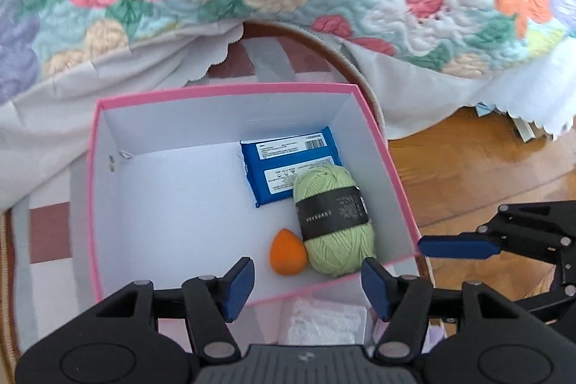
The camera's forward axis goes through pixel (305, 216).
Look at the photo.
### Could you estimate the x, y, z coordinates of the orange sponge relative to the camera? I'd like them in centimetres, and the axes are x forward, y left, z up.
(31.2, 1.9, -6.1)

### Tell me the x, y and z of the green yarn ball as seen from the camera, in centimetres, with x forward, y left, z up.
(30.0, -2.9, -2.5)

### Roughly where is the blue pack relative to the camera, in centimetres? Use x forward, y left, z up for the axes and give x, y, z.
(36.3, 3.4, 3.7)

